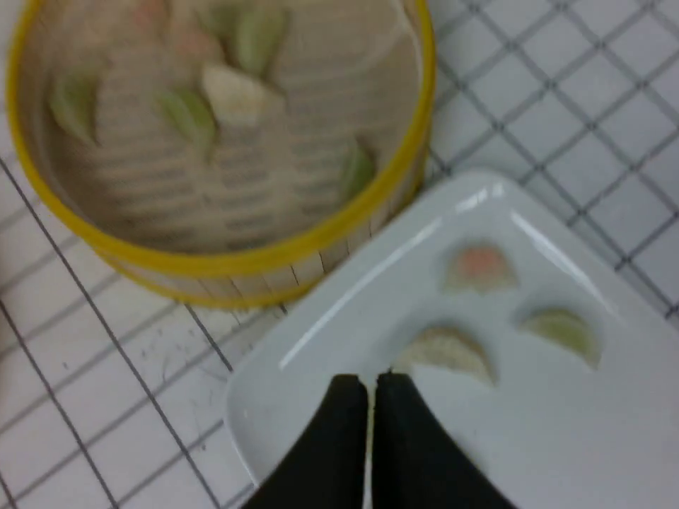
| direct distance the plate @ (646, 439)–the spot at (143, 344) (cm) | 30.2 |
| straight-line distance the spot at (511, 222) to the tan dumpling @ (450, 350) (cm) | 9.7 |
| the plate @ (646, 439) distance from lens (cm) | 36.6 |
